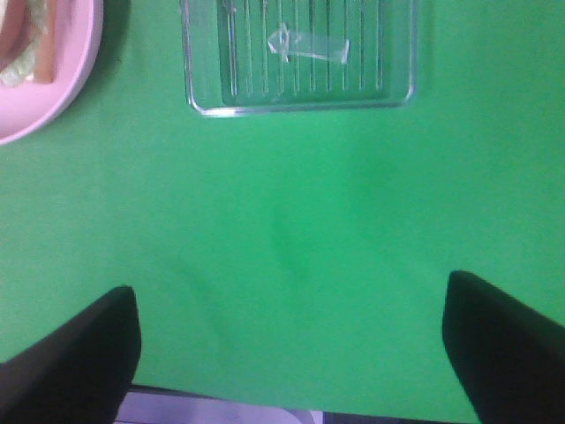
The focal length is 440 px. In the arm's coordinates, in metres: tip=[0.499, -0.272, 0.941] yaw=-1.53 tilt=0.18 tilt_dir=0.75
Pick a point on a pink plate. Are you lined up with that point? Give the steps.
Pink plate: pixel (30, 105)
Where the gripper would land: (309, 177)
Offset right in the image: about -0.203 m
Offset up in the image: about 0.046 m
Image right, in the arm's axes = (cos(yaw), sin(yaw)) = (cos(-1.53), sin(-1.53)) = (0.041, -0.999)
Image up, in the arm's axes = (-sin(yaw), cos(yaw)) = (0.999, 0.041)
Move = offset right * image right + offset up * image up = -0.203 * (0.041, -0.999) + 0.046 * (0.999, 0.041) = (0.038, 0.205) m
Target = tip + move = (0.499, -0.272) + (0.038, 0.205) = (0.537, -0.067) m
Length of the move = sqrt(0.038^2 + 0.205^2) = 0.208 m
Lined up (within 0.02 m)? 0.208 >= 0.02, so no
